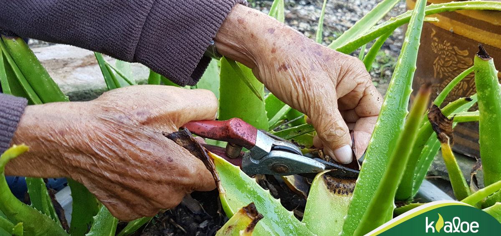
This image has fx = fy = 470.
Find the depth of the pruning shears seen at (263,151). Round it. 32 cm
